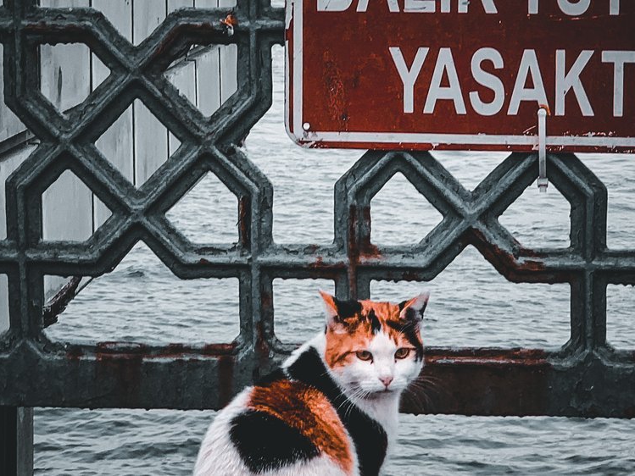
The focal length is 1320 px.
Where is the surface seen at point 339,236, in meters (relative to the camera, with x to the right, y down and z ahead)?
(0.06, 0.00, 3.67)

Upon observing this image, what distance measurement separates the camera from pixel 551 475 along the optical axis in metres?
5.13

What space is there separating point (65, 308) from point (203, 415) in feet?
4.55

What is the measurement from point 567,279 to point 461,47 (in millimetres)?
713

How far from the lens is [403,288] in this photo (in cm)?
688

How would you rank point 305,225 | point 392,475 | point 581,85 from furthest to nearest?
point 305,225 → point 392,475 → point 581,85

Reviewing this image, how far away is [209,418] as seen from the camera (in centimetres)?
574

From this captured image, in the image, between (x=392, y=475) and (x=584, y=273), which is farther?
(x=392, y=475)

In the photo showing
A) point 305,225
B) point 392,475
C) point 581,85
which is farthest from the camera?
point 305,225

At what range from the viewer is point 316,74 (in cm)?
354

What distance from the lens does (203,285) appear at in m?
7.23

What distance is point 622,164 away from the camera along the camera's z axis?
9355mm

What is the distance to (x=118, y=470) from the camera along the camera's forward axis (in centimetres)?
523

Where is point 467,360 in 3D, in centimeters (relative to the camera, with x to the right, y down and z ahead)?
(42, 35, 374)

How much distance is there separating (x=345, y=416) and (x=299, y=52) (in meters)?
1.03

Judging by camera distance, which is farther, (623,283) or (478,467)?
(478,467)

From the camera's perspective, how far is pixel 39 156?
3689 millimetres

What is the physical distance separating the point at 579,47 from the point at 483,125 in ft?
1.05

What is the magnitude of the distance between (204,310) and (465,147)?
11.2ft

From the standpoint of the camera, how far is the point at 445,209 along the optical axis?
3.59 m

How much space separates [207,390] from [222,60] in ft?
29.5

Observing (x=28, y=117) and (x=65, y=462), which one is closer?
(x=28, y=117)

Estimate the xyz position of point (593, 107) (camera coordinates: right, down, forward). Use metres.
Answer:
(0.73, -0.34, 3.48)
